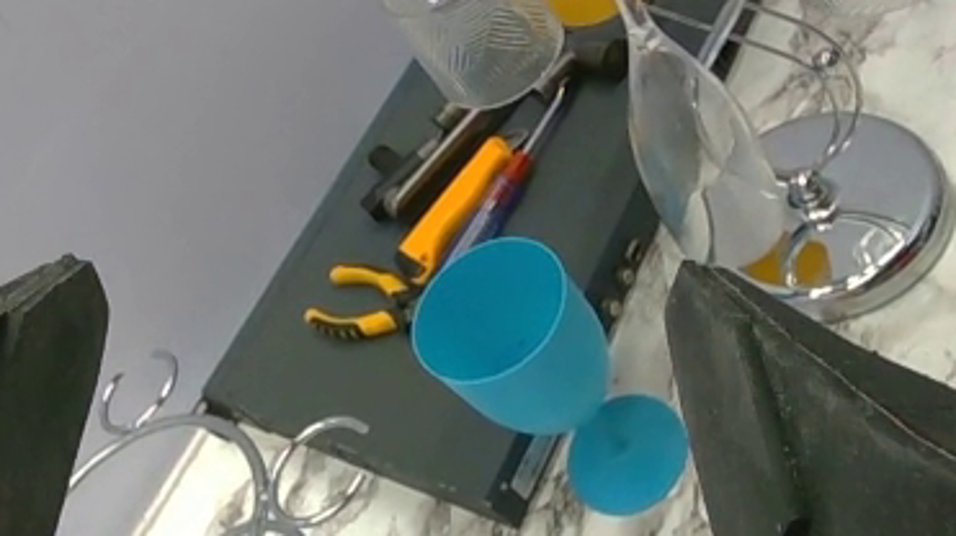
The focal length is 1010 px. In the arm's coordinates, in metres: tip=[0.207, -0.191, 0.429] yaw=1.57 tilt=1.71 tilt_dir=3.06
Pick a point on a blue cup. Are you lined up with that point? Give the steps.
Blue cup: pixel (508, 331)
Going straight down, the gripper lands: below the picture
Gap right in the picture: about -0.120 m
Gap up in the picture: about 0.249 m
Picture right, in the arm's axes = (cos(yaw), sin(yaw)) = (cos(1.57), sin(1.57)) = (0.001, 1.000)
Picture up, in the arm's axes = (-sin(yaw), cos(yaw)) = (-1.000, 0.001)
Move = gap right * picture right + gap up * picture up = -0.120 * (0.001, 1.000) + 0.249 * (-1.000, 0.001) = (-0.249, -0.120) m
Target = tip + move = (0.207, -0.191) + (-0.249, -0.120) = (-0.042, -0.311) m
Distance to move = sqrt((-0.249)^2 + (-0.120)^2) = 0.276 m
Lined up (within 0.02 m)? 0.276 >= 0.02, so no
